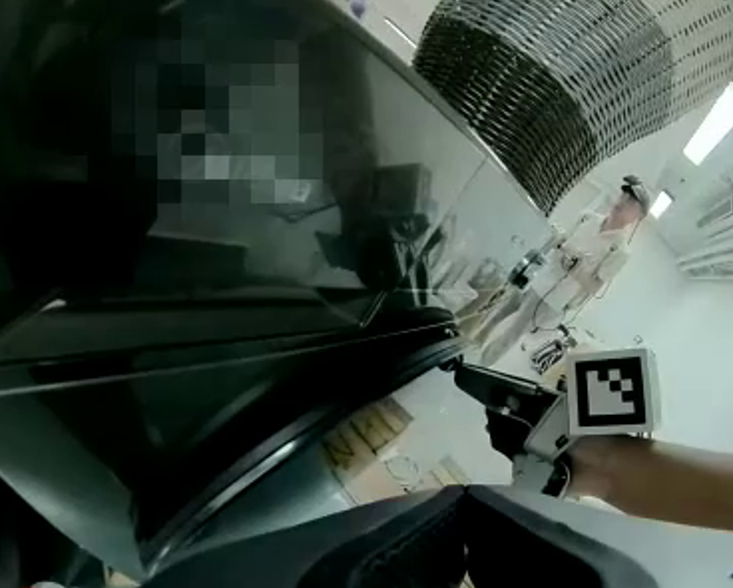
From the look of it, pixel (x=287, y=240) is 11.7 cm from the camera.
Pixel (x=267, y=182) is at a depth of 9.7 cm.
Comparing pixel (x=459, y=194) with pixel (x=457, y=92), the nearer to the camera is pixel (x=459, y=194).
Comparing pixel (x=353, y=224) and pixel (x=299, y=182), the more distant object is pixel (x=353, y=224).
Seen from the camera, pixel (x=198, y=250) lies at a depth of 9.9 cm.
Measured in 3D, the distance from pixel (x=299, y=182) to pixel (x=353, y=224) is 3.2 cm.
Measured in 3D, the distance from pixel (x=457, y=92) to pixel (x=459, y=194) is 26.4 cm.
The actual distance between pixel (x=287, y=240) and pixel (x=267, y=182) is close to 2.5 cm.
